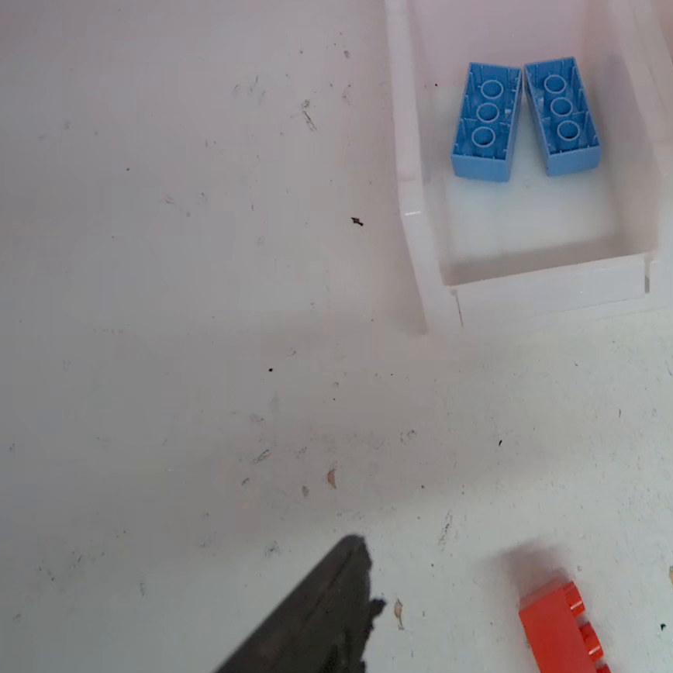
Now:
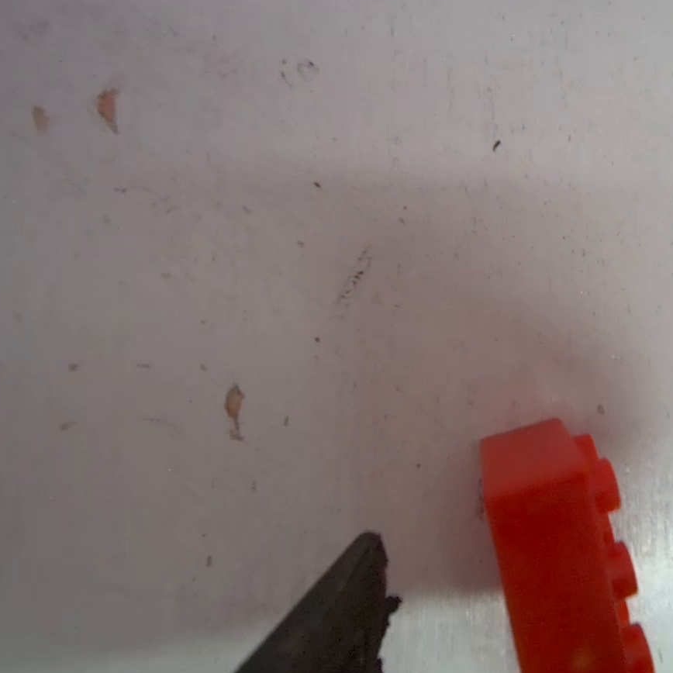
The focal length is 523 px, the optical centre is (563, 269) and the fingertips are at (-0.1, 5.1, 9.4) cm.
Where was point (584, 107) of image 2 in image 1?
[538, 411]
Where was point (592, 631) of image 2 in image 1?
out of view
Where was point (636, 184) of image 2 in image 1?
[571, 441]
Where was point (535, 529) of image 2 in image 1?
[543, 625]
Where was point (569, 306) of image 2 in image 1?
[551, 514]
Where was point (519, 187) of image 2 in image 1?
[514, 460]
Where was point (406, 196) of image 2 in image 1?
[463, 480]
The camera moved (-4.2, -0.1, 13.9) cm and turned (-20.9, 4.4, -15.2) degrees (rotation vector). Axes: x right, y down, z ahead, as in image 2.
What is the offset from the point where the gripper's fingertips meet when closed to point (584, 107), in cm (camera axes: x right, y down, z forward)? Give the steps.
Same point in image 1: (538, 411)
Lens distortion: small
Corrected for the turn = (538, 411) rotated by (20.9, -4.4, 15.2) degrees = (488, 203)
Disparity in x = 488 - 584 = -96 px
Pixels from centre = 488 - 563 = -75 px
Depth = (focal length · move right - pixels from centre · move ahead) / disparity = (523 · (-4.2) - (-75) · 13.9) / (-96) = (-2196.6 - (-1042.5)) / (-96) = -1154.1 / (-96) = 12.0 cm
Right of the camera ≈ 0.5 cm
Down from the camera ≈ -3.5 cm
From the fingertips = (right, down, depth) - fingertips = (0.5, -3.5, 12.0) - (-0.1, 5.1, 9.4) = (0.6, -8.6, 2.6) cm
Between the fingers? no
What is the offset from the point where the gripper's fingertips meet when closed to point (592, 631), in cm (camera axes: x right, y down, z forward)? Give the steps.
Same point in image 1: out of view, so can't triangulate
Depth by eye ≈ 9.4 cm
Right of the camera ≈ 0.5 cm
Down from the camera ≈ 6.1 cm
From the fingertips = (right, down, depth) - fingertips = (0.5, 6.1, 9.4) - (-0.1, 5.1, 9.4) = (0.6, 1.0, 0.0) cm
Between the fingers? yes
